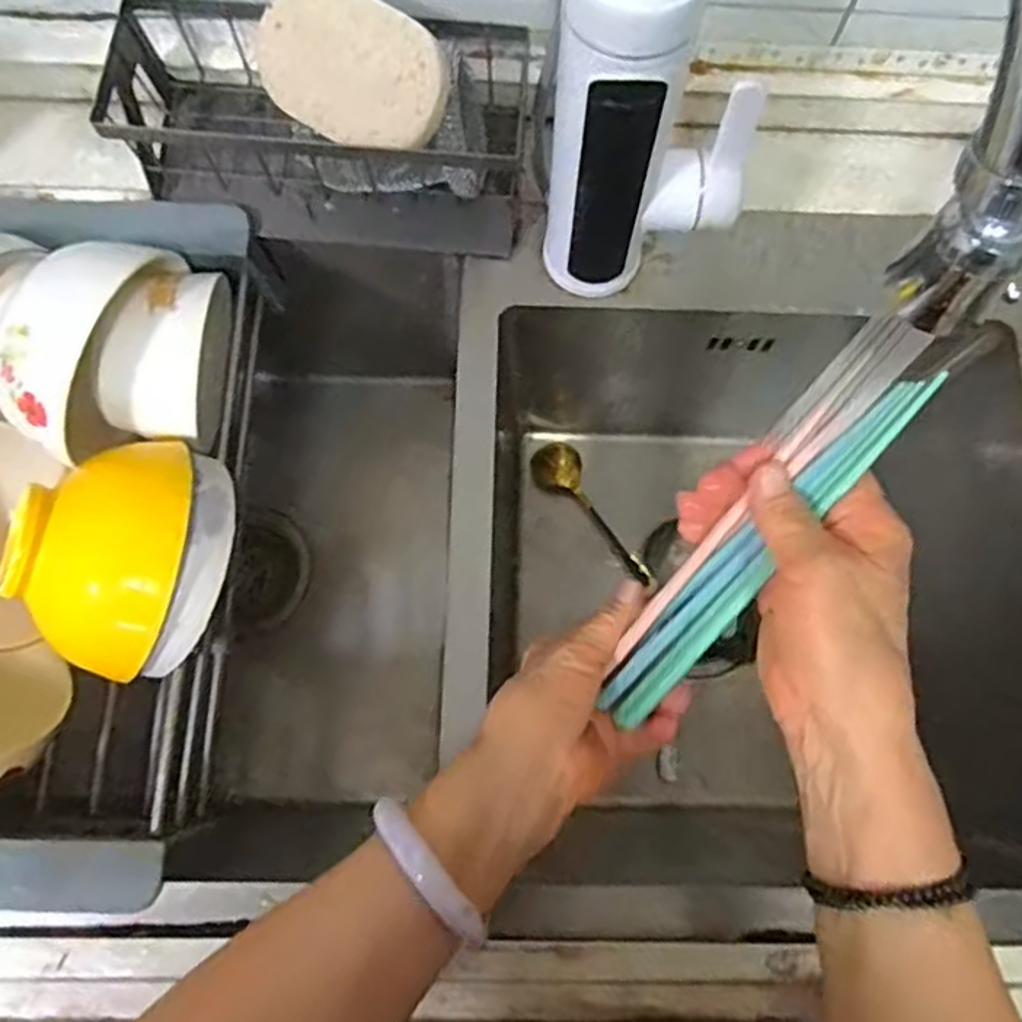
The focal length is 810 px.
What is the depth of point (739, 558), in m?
0.348
